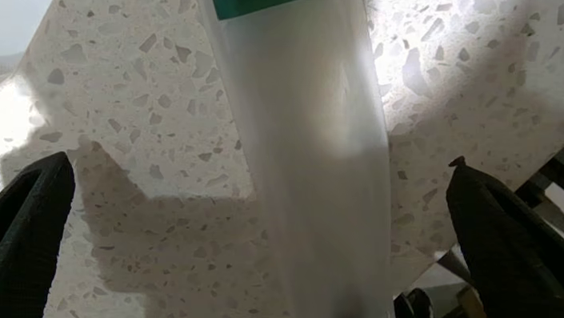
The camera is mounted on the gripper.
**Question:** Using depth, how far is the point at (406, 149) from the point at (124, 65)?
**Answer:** 77 mm

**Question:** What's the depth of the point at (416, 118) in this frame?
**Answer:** 142 mm

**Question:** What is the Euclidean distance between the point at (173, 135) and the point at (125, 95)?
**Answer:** 16 mm

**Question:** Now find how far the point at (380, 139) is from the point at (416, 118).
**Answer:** 15 mm

